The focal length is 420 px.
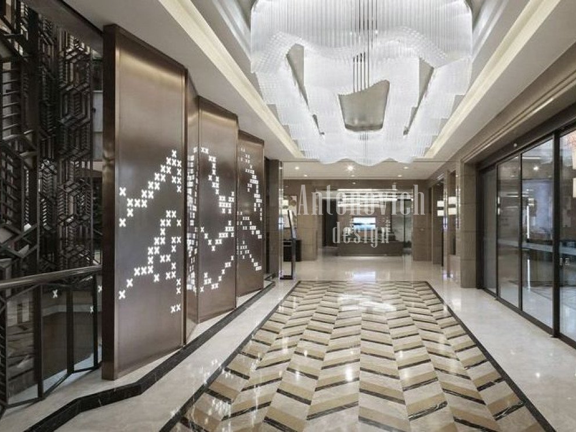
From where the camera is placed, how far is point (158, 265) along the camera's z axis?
4.43m

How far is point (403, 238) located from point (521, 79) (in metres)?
15.6

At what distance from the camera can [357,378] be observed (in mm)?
3816

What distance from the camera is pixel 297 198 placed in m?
15.3

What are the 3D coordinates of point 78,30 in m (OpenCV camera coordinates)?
(-1.66, -1.53, 3.85)

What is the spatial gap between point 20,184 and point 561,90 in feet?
15.4

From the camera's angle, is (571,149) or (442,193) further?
(442,193)

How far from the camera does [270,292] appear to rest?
27.9ft

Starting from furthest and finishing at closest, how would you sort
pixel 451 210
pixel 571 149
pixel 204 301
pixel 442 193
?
pixel 442 193, pixel 451 210, pixel 204 301, pixel 571 149

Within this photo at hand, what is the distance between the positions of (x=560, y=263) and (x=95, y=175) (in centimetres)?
654

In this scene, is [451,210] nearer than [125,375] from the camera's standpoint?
No

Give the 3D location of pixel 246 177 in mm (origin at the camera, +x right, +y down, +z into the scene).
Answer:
(-661, -689, 7744)

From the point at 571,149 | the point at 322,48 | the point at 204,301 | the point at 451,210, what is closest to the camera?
the point at 322,48

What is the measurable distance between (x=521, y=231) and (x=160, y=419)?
517cm

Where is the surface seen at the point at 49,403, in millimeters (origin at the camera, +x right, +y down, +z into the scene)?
(-1674, 1365, 3435)

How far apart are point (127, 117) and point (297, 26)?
1.85 meters

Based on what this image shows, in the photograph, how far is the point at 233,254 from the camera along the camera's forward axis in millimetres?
7076

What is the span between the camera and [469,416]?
291 centimetres

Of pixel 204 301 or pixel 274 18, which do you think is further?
pixel 204 301

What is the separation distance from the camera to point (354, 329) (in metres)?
5.52

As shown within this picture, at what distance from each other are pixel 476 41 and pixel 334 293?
5.68 m

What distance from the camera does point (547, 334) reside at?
4703 millimetres

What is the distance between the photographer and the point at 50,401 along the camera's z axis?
11.4 feet
